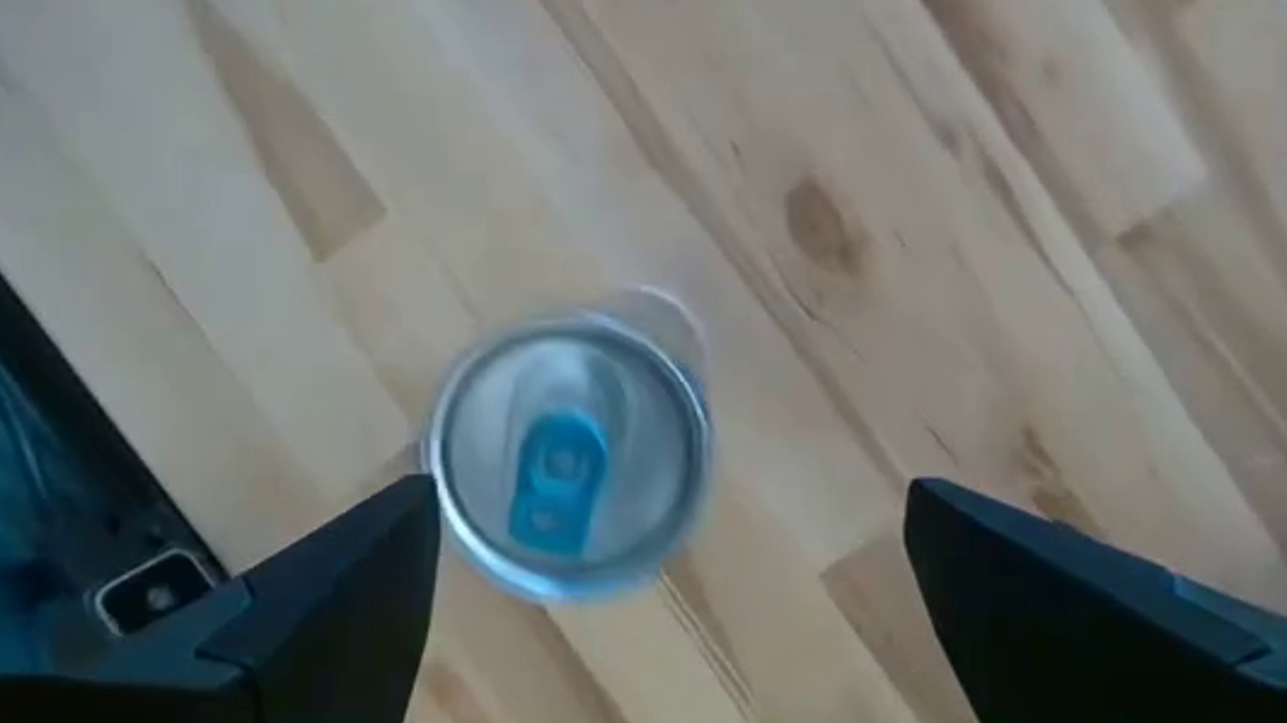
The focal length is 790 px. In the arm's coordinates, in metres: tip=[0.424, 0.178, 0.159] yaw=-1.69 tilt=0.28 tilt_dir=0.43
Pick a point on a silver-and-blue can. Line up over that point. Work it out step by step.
Silver-and-blue can: pixel (567, 450)
Going straight down, the gripper lands at: (702, 461)
Error right in the image: about -0.024 m
Error up in the image: about 0.001 m
Image right, in the arm's axes = (cos(yaw), sin(yaw)) = (cos(-1.69), sin(-1.69)) = (-0.119, -0.993)
Image up, in the arm's axes = (-sin(yaw), cos(yaw)) = (0.993, -0.119)
Move = error right * image right + error up * image up = -0.024 * (-0.119, -0.993) + 0.001 * (0.993, -0.119) = (0.004, 0.024) m
Target = tip + move = (0.424, 0.178) + (0.004, 0.024) = (0.428, 0.202) m
Length of the move = sqrt(0.004^2 + 0.024^2) = 0.024 m
Lined up already (within 0.02 m)? 0.024 >= 0.02, so no
